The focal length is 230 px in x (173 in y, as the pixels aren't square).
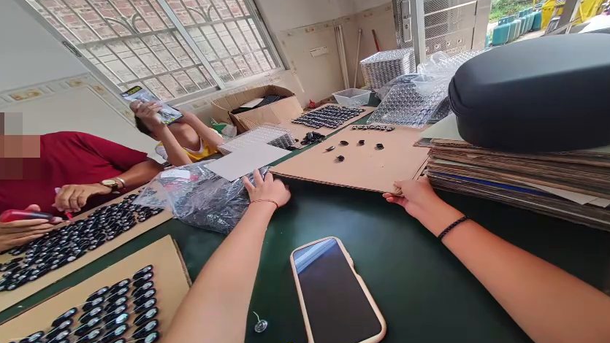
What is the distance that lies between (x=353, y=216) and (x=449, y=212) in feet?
0.566

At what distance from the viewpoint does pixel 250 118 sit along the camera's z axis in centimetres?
175.9

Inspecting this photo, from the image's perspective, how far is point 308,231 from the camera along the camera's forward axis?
406 millimetres

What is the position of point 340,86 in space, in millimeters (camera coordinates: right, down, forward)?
(433, -1361, 2768)

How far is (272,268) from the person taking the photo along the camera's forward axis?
36.8cm

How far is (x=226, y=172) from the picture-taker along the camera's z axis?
1.887 feet

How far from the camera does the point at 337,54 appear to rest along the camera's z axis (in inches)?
100.16

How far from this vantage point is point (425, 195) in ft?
0.979

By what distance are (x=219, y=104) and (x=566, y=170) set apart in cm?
219.9

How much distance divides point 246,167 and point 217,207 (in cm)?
15.1

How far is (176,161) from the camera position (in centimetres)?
79.7

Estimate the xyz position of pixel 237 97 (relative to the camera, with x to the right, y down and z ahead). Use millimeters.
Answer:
(-551, -822, 2027)

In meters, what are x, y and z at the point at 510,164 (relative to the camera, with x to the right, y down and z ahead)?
(0.272, -0.012, 0.269)

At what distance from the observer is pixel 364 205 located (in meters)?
0.421

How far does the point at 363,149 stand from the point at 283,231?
0.312 metres

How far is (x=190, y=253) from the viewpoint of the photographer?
1.456ft
